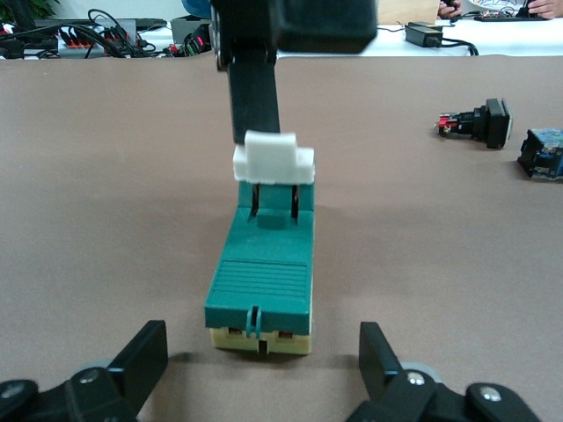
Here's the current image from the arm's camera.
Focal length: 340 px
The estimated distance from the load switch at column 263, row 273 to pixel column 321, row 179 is 0.143 meters.
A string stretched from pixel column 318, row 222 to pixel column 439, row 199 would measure 0.096 meters.
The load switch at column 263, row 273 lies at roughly 0.151 meters from the camera.
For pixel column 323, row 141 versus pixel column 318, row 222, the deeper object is pixel column 323, row 141.
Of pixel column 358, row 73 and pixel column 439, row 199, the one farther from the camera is pixel column 358, row 73.
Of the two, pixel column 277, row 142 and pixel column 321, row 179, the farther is pixel column 321, row 179.
